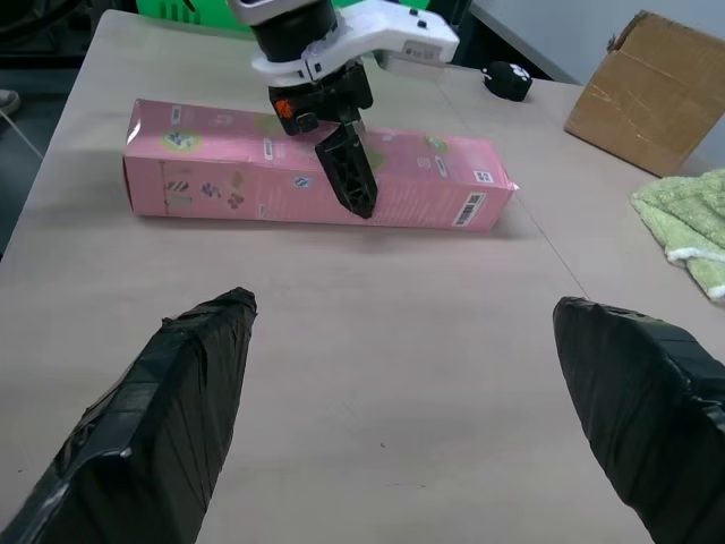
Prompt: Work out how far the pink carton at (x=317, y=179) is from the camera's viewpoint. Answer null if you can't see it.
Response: Close to 30.5 centimetres.

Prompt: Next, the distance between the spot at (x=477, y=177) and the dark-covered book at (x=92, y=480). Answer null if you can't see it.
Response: null

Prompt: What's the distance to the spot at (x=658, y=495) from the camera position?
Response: Around 6.6 centimetres.

